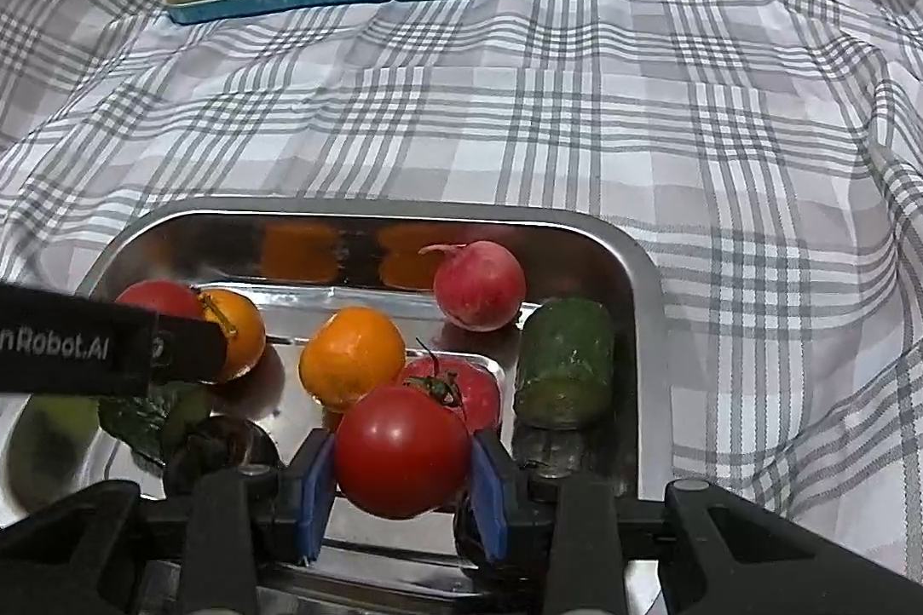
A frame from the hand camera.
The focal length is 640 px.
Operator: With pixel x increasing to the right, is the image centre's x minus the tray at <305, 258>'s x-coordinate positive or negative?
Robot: positive
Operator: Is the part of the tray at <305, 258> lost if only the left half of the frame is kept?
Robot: no
